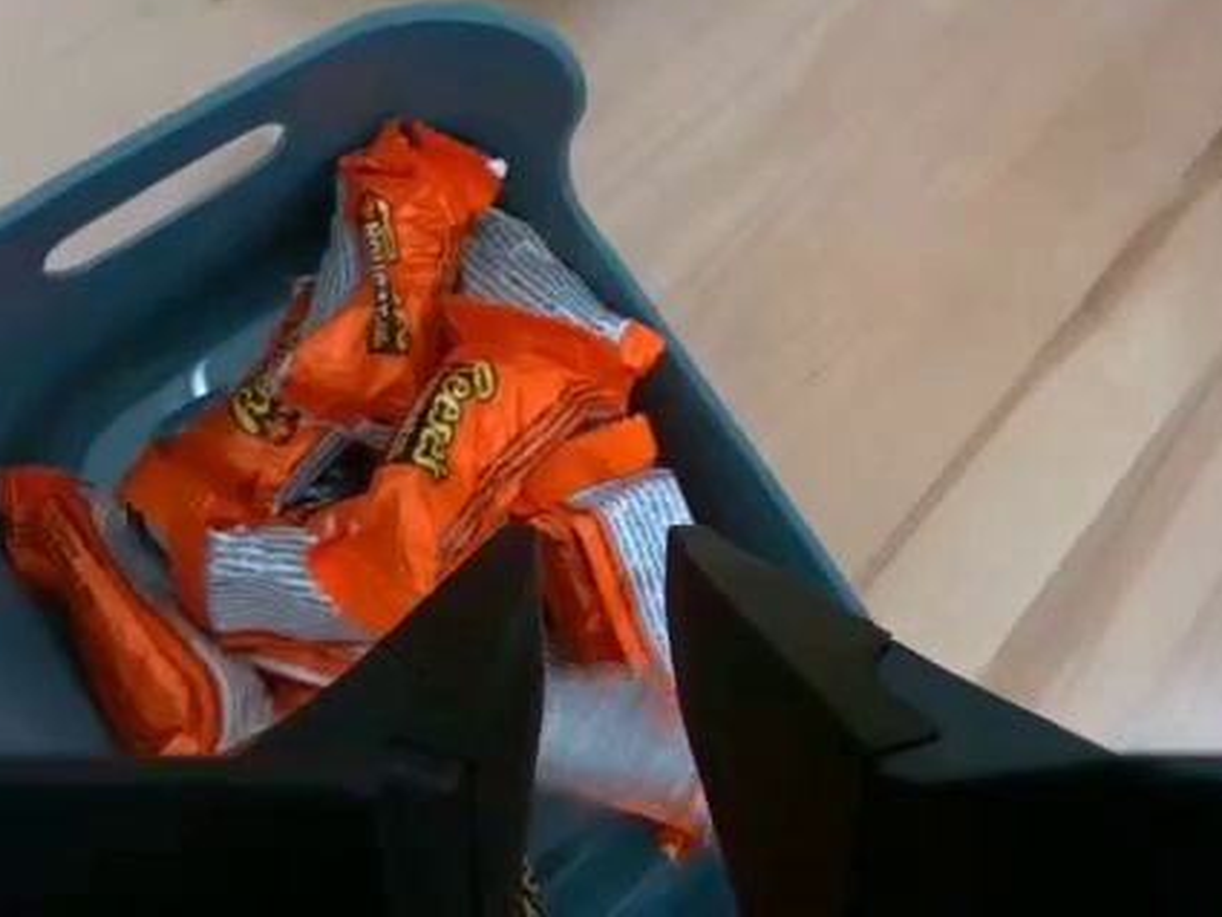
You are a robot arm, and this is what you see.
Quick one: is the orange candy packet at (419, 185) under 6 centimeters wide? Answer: yes
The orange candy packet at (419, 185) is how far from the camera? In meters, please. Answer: 0.19
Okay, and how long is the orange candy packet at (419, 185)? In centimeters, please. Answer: 6
